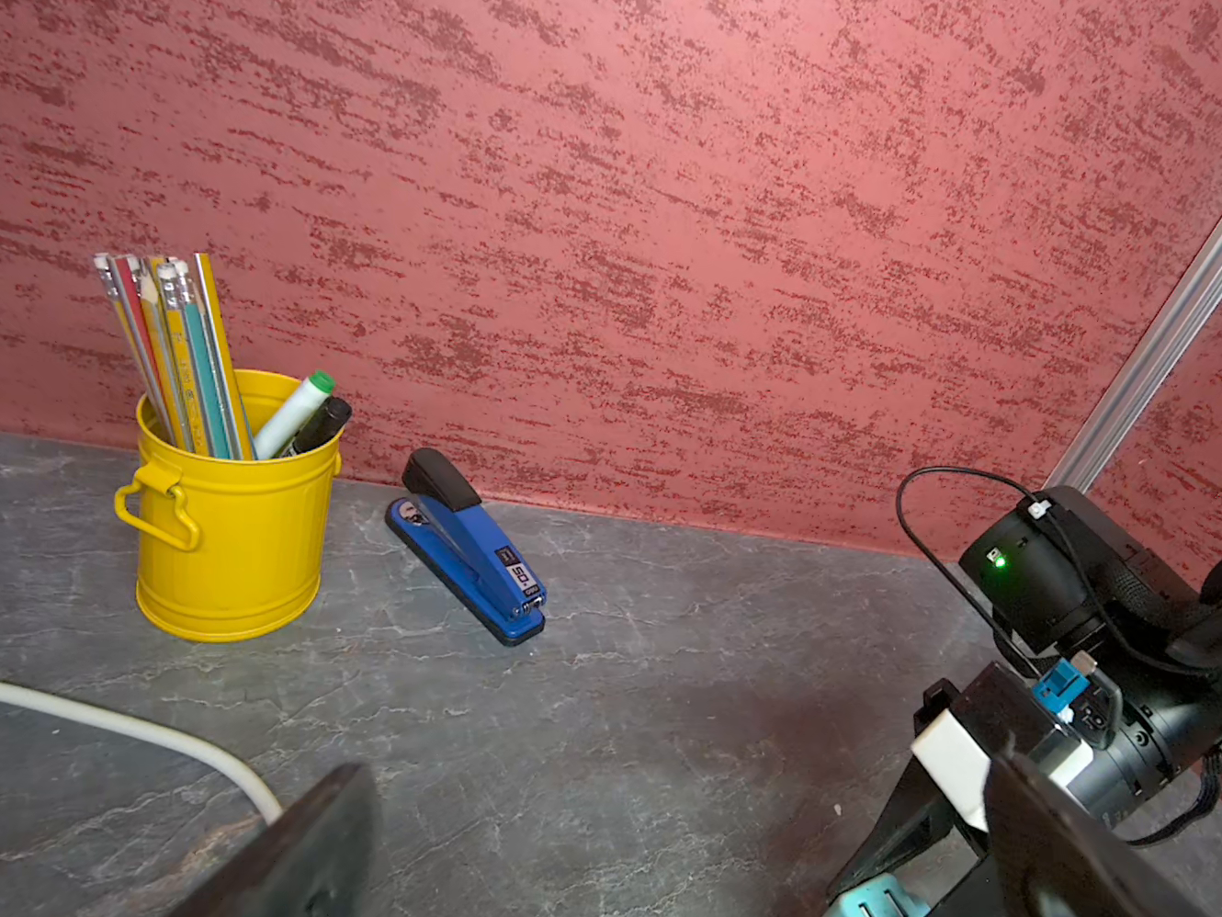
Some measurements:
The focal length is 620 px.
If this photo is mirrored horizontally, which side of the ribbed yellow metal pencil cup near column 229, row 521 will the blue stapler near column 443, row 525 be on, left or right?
Left.
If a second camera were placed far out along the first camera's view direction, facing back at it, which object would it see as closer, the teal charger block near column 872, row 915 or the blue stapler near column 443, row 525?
The blue stapler.
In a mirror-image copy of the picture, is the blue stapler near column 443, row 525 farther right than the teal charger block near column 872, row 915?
Yes.
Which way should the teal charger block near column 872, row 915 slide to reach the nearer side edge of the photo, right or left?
Right.
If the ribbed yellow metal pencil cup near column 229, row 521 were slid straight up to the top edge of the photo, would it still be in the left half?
Yes.
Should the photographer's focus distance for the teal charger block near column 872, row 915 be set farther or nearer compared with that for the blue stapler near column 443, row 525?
Nearer.
